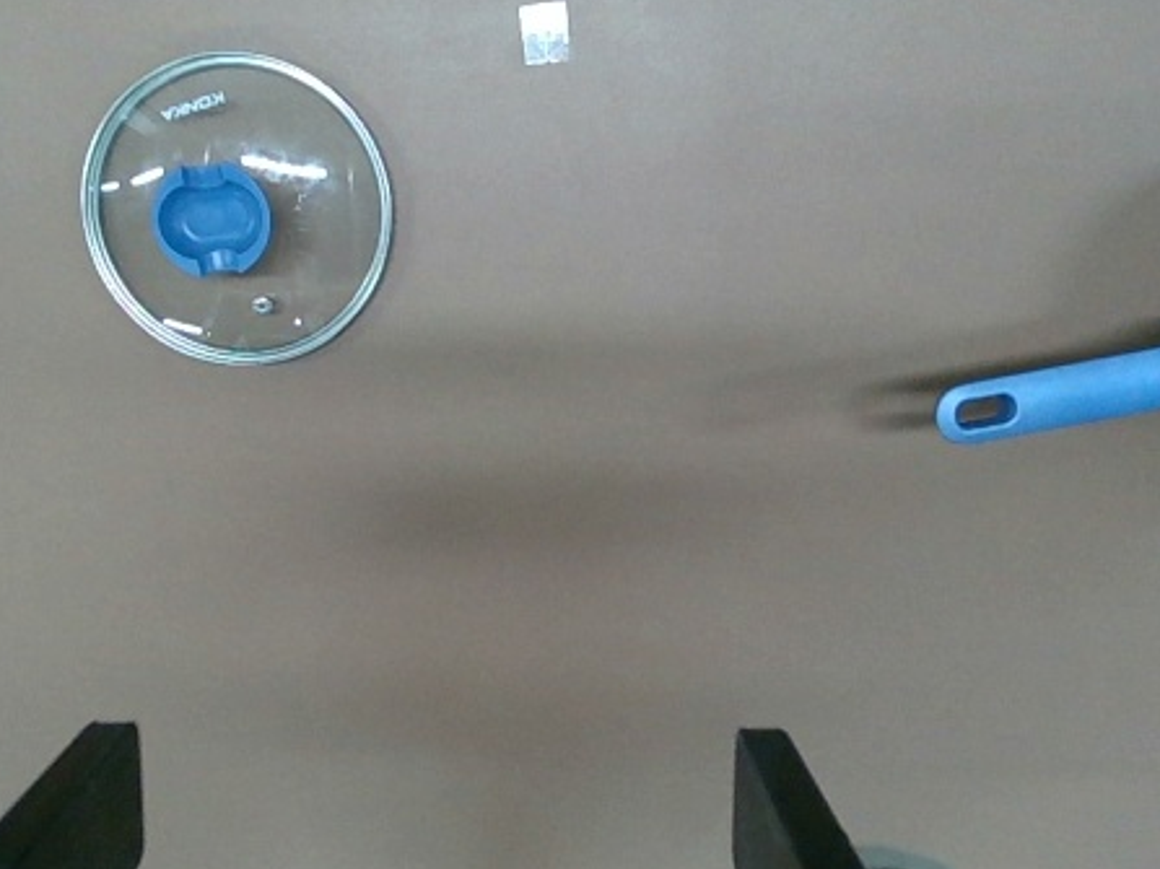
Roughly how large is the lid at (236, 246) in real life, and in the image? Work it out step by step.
Real size ≈ 16.7 cm
Opposite edges: (236, 55), (236, 361)
Size in the image = 361 - 55 = 306 px
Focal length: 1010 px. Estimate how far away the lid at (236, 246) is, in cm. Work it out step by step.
Distance = focal length * real size / size in the image = 1010 * 16.7 / 306 = 55.1 cm
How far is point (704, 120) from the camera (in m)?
0.535
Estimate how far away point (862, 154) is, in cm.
53.6
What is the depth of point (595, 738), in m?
0.612
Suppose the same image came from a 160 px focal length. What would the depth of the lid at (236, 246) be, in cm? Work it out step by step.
Distance = focal length * real size / size in the image = 160 * 16.7 / 306 = 8.7 cm
